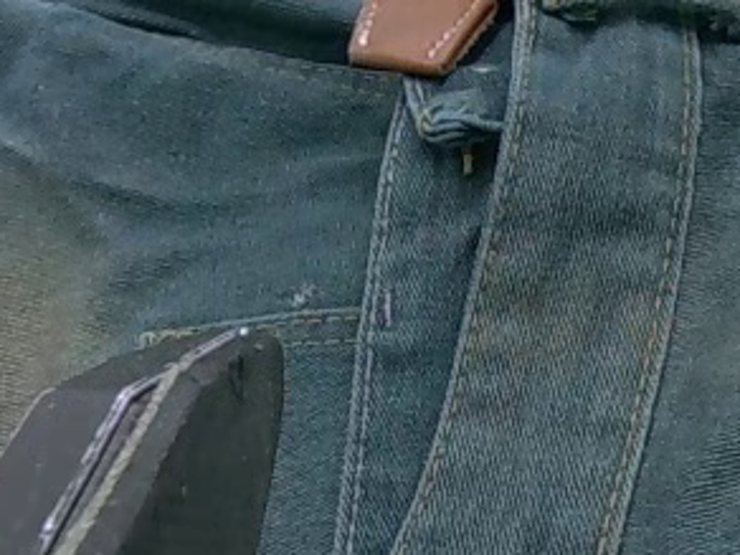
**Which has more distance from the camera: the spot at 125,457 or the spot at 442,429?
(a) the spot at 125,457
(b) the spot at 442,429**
(b) the spot at 442,429

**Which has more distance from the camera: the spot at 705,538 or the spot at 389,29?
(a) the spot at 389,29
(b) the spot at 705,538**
(a) the spot at 389,29

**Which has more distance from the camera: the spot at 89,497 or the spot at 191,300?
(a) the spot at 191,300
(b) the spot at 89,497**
(a) the spot at 191,300

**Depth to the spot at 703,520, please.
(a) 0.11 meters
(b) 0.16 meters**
(b) 0.16 meters

